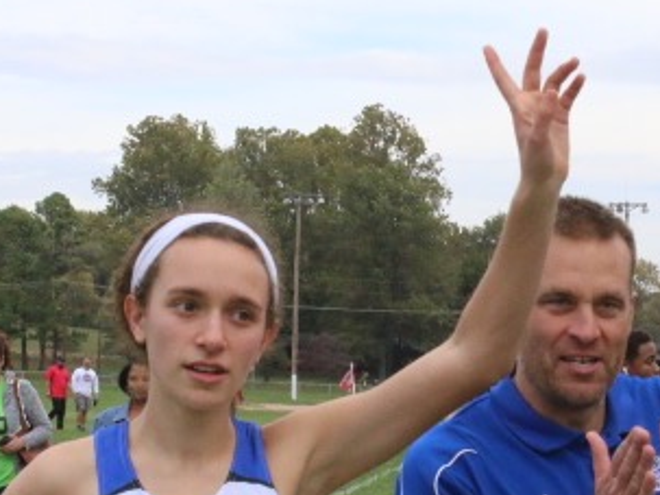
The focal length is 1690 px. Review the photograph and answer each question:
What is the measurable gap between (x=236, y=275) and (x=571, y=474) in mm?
725

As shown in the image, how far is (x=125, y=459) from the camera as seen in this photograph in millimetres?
3082

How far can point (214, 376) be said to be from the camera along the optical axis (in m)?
3.05

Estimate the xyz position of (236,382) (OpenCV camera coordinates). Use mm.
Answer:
(-172, 248, 3112)

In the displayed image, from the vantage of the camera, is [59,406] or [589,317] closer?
[589,317]

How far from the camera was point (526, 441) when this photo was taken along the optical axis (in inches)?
124

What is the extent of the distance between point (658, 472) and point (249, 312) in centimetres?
81

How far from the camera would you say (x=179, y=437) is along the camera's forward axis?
309cm

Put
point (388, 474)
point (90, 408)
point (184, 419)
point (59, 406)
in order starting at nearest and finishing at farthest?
point (184, 419) < point (388, 474) < point (59, 406) < point (90, 408)

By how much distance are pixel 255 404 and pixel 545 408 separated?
5576 centimetres

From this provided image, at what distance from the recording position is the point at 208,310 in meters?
3.08

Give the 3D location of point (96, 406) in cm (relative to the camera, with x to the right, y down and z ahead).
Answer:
(-784, 536, 5731)

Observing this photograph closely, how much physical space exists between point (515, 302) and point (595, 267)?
174 mm

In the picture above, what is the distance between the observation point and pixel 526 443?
316 centimetres

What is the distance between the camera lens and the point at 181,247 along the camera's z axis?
3150 millimetres

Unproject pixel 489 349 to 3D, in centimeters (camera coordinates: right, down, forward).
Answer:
(30, 19, 315)

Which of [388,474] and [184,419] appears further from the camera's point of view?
[388,474]

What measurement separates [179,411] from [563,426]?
2.35ft

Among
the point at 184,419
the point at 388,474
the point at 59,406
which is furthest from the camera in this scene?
the point at 59,406

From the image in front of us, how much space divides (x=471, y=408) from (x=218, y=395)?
0.52 metres

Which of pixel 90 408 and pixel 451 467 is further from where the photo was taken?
pixel 90 408

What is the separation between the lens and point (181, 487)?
3031mm

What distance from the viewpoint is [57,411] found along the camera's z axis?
44856 millimetres
